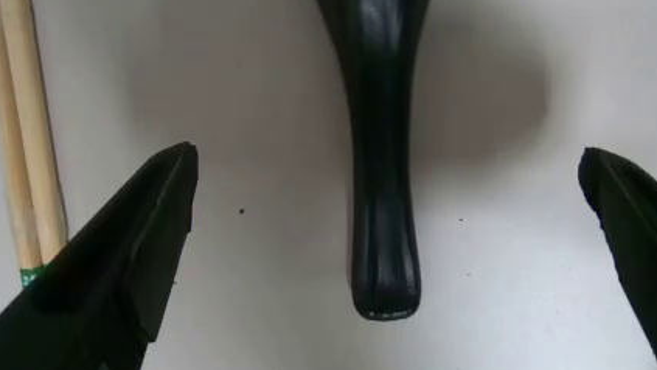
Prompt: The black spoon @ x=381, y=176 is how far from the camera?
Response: approximately 15.1cm

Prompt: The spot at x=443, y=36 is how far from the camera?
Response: approximately 15.4cm

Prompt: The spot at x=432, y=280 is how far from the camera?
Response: approximately 17.5cm

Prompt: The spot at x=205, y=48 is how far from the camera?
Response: approximately 15.8cm

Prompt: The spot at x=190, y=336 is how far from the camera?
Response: approximately 18.0cm

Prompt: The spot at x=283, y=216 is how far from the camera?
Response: approximately 17.0cm

